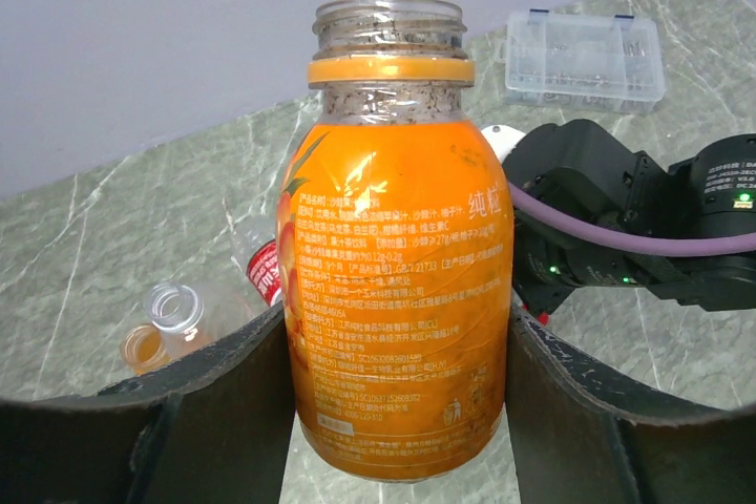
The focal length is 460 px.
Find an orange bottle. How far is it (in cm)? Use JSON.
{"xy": [401, 242], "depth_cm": 9.5}
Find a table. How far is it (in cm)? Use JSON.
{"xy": [76, 242], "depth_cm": 53.7}
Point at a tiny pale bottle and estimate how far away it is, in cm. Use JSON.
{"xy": [170, 315], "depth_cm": 29.8}
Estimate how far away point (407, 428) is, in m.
0.11
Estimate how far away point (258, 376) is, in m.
0.10
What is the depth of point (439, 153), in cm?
9.9
